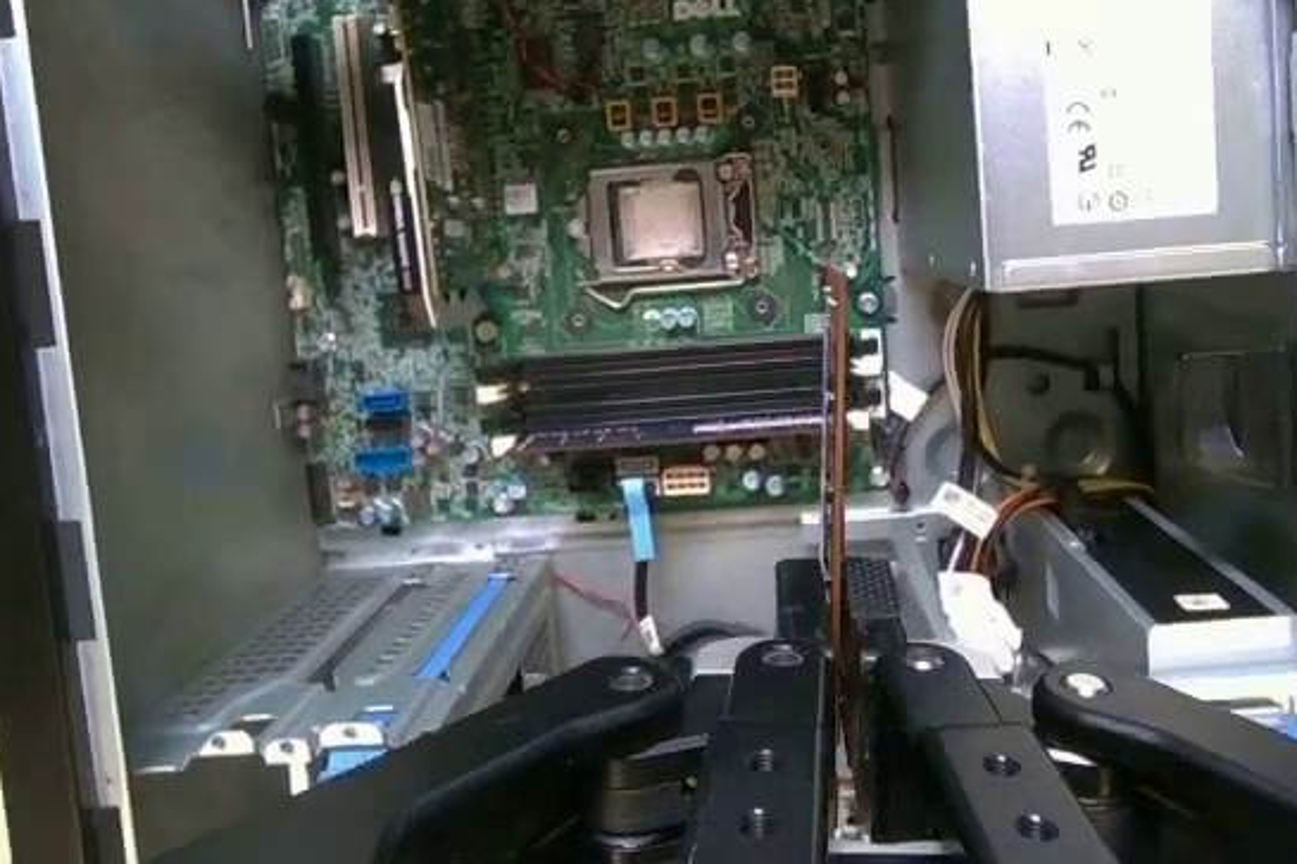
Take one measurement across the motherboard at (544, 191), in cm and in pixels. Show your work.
Actual size ≈ 24.4 cm
Endpoints: (279, 206), (876, 173)
Apparent size = √((876 − 279)² + (206 − 173)²) = 598 px
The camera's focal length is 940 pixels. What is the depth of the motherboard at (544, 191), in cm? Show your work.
Distance = focal length × actual size ÷ apparent size = 940 × 24.4 ÷ 598 = 38.4 cm
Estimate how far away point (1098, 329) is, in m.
0.395
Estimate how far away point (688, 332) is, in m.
0.386
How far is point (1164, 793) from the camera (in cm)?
9.4
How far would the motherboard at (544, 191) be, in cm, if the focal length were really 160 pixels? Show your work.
Distance = focal length × actual size ÷ apparent size = 160 × 24.4 ÷ 598 = 6.5 cm
